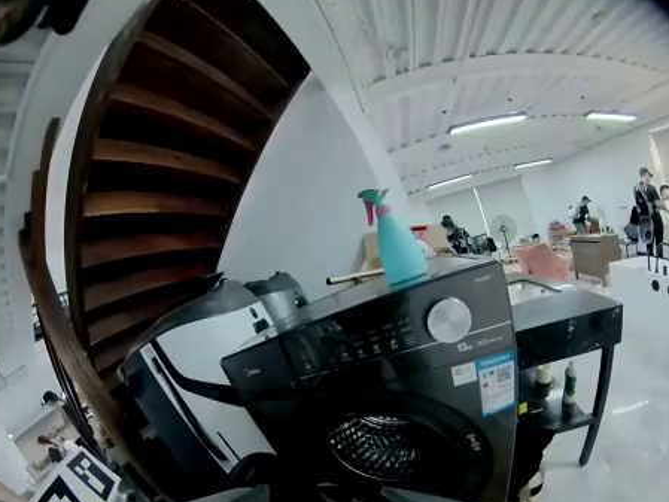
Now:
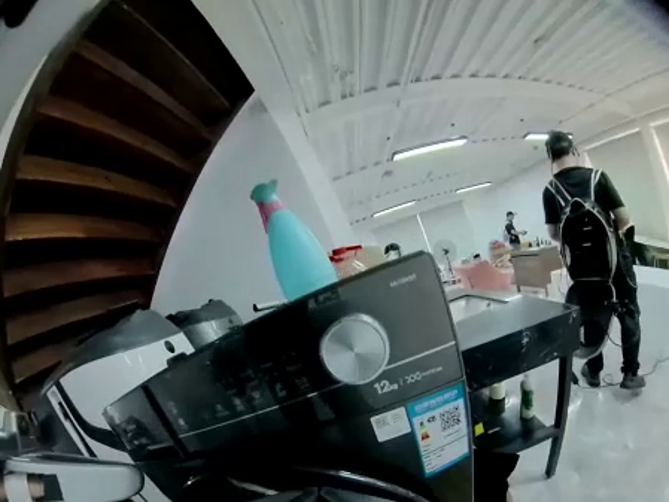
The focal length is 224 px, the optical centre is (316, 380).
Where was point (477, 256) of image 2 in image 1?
[536, 237]
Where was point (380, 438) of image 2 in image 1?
[456, 383]
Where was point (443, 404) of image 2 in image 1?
[500, 363]
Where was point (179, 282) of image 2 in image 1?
[243, 254]
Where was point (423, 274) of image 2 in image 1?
[496, 276]
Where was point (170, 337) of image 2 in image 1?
[253, 304]
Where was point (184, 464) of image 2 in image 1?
[298, 401]
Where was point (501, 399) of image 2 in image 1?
[546, 384]
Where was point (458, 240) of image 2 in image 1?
[516, 216]
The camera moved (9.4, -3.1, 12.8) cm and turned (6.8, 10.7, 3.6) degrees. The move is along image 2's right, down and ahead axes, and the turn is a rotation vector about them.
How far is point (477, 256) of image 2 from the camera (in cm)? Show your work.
Match in image 1: (536, 237)
Lens distortion: too large to triangulate
Depth by eye ≈ 497.1 cm
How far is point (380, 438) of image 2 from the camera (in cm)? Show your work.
Match in image 1: (456, 383)
Lens distortion: too large to triangulate
Depth by eye ≈ 24.7 cm
